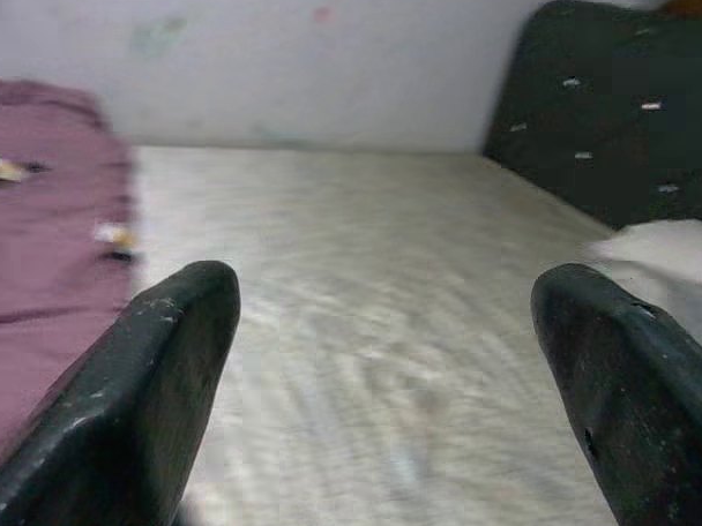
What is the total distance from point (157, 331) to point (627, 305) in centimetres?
7.4

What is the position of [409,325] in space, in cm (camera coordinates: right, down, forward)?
(9.4, 10.2, 75.7)

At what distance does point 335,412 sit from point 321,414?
0.018 metres

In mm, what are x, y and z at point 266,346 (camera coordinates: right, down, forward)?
(-119, 117, 656)

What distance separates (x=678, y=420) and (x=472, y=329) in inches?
29.21

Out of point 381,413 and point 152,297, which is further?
point 381,413

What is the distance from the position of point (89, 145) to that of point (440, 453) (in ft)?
2.969

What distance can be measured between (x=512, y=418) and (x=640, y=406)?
61.3cm

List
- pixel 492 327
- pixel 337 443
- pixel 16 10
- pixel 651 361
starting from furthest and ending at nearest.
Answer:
pixel 16 10 → pixel 492 327 → pixel 337 443 → pixel 651 361

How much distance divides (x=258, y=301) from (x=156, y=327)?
2.235 ft

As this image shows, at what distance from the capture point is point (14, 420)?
0.454 meters

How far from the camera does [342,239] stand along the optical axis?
37.64 inches

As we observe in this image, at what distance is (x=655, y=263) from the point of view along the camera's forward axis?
3.036 ft

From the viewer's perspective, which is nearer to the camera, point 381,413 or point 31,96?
point 381,413

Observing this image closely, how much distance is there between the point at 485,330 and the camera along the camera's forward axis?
783 millimetres

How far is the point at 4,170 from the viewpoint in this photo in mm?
865

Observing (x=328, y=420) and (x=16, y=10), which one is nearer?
(x=328, y=420)

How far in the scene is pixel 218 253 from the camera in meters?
0.831

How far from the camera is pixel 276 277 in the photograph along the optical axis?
80.3 cm

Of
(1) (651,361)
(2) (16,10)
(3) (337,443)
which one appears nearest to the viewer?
(1) (651,361)

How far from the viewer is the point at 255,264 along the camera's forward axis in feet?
2.695

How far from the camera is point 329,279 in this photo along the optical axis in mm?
825

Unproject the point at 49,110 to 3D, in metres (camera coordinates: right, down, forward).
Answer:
(-0.640, -0.325, 0.994)
